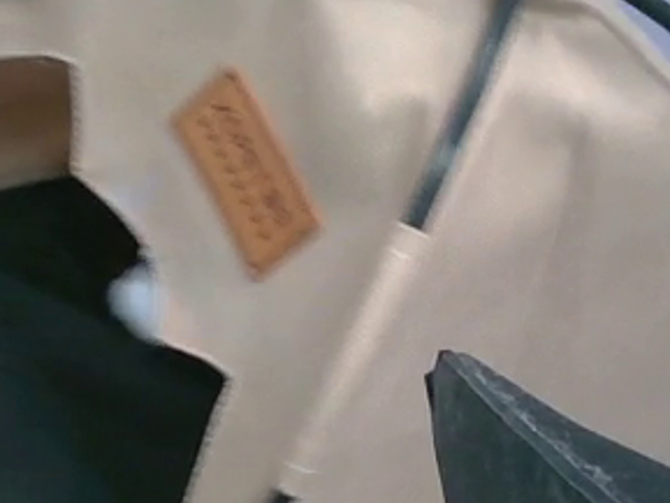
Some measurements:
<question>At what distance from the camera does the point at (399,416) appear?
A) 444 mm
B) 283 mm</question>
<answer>B</answer>
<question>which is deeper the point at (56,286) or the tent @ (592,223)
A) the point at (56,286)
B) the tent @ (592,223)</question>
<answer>A</answer>
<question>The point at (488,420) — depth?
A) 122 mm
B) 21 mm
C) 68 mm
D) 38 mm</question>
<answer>A</answer>
